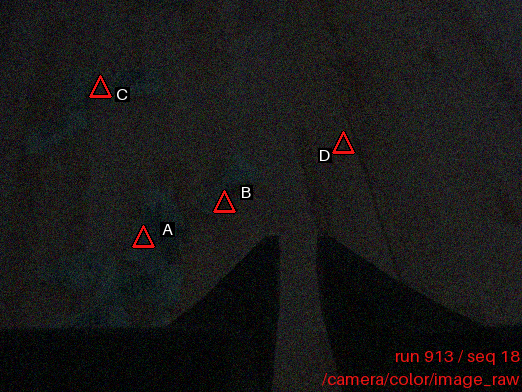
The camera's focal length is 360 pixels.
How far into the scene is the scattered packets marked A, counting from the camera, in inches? Around 10.7 in.
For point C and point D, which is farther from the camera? That would be point C.
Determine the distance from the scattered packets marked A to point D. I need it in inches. That's roughly 6.6 in.
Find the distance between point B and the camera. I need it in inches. Estimated at 10.9 in.
